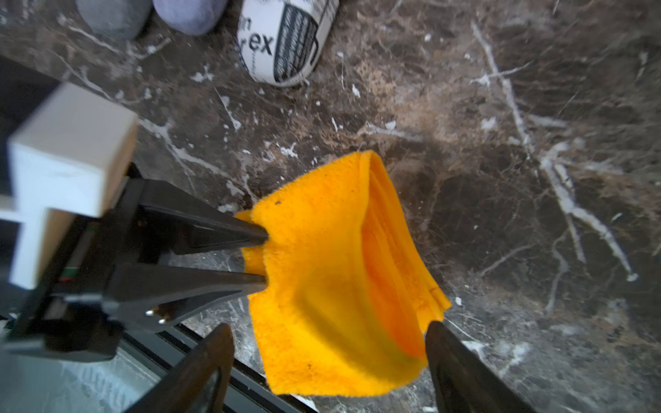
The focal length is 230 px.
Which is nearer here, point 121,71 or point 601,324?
point 601,324

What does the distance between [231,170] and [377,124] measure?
0.131 metres

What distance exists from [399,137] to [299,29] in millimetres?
93

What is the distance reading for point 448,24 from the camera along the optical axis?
154mm

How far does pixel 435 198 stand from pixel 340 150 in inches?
2.98

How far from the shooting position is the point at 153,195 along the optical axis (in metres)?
0.142

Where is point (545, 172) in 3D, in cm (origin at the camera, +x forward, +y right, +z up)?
(14.4, 13.5, 1.9)

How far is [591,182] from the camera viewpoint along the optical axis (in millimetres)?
138

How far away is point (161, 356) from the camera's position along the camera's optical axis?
0.241 meters

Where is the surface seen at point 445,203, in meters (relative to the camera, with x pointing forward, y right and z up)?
(0.160, 0.080, 0.001)

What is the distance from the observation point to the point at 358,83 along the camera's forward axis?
0.172 m

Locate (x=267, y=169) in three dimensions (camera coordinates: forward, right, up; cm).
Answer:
(19.6, -5.2, 2.8)

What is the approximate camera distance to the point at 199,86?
0.211 m

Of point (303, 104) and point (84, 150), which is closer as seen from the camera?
point (84, 150)

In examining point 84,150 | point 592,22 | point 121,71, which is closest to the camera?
point 84,150

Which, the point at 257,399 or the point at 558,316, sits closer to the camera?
the point at 558,316

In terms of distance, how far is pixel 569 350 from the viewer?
14.5 centimetres

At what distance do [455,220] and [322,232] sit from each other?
92 mm

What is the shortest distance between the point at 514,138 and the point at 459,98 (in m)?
0.042

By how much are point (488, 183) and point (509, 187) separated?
1.2cm

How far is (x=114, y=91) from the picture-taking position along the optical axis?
0.241 m

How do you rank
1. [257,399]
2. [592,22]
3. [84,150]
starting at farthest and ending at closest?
1. [257,399]
2. [592,22]
3. [84,150]

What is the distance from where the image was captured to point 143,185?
0.466 ft
